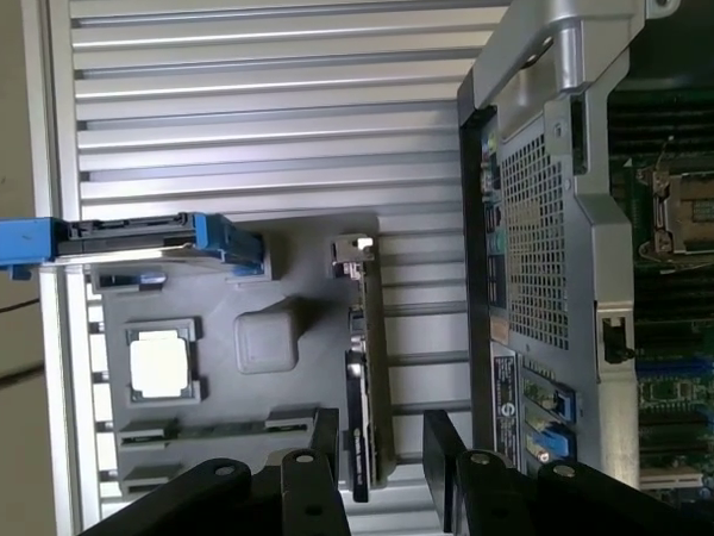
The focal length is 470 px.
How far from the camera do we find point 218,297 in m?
0.359

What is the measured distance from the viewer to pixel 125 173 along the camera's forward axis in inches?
14.47

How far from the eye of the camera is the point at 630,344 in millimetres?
201

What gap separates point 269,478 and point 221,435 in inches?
10.22

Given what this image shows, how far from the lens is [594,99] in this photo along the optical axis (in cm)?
21.5

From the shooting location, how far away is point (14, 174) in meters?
1.222

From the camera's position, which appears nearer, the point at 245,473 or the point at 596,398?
the point at 245,473

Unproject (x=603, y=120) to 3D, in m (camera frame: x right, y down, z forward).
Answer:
(0.113, -0.067, 0.216)

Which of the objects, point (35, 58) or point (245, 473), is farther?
point (35, 58)

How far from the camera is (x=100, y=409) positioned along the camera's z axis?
364 millimetres

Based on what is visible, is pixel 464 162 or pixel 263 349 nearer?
pixel 263 349

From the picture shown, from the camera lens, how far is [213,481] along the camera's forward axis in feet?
0.312

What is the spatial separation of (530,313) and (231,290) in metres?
0.215

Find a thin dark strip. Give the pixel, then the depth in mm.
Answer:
(365, 382), 290 mm

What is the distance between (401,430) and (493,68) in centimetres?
26.6

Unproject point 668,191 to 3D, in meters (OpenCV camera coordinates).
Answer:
(0.230, -0.057, 0.350)

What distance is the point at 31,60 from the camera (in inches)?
14.35

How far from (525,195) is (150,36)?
0.310 metres
